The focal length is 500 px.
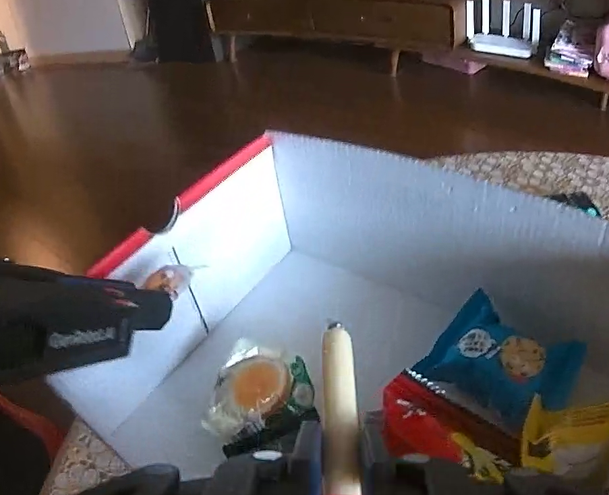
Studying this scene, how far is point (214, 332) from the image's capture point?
35.6 cm

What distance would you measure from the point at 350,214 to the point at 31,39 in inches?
162.53

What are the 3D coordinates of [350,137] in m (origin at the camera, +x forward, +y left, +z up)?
(1.583, -0.142, 0.355)

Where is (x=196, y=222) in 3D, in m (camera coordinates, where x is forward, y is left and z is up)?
(0.313, 0.068, 0.017)

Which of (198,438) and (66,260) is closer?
(198,438)

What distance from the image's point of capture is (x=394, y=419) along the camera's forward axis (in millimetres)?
218

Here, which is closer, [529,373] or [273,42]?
[529,373]

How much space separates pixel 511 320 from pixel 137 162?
1675 millimetres

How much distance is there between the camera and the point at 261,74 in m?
2.146

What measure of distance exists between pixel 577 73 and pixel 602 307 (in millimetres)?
1473

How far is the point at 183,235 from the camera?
306 mm

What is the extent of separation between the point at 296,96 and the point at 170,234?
1.707 metres

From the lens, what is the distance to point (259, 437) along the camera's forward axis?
0.857 ft

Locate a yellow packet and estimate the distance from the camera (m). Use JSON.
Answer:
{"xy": [574, 433], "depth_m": 0.197}

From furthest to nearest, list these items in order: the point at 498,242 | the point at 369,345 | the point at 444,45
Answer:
the point at 444,45 > the point at 369,345 > the point at 498,242

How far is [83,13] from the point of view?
2.766 meters

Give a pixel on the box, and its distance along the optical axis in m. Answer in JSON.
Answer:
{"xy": [421, 209], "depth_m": 0.300}

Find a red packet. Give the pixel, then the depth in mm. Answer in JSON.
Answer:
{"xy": [433, 417], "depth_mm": 212}

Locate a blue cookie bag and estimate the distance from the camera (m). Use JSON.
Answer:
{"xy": [495, 356], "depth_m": 0.258}

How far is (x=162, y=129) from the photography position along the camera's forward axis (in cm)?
192.9

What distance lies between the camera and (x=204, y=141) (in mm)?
1757

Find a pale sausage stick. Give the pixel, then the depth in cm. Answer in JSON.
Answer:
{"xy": [342, 417], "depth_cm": 12.9}
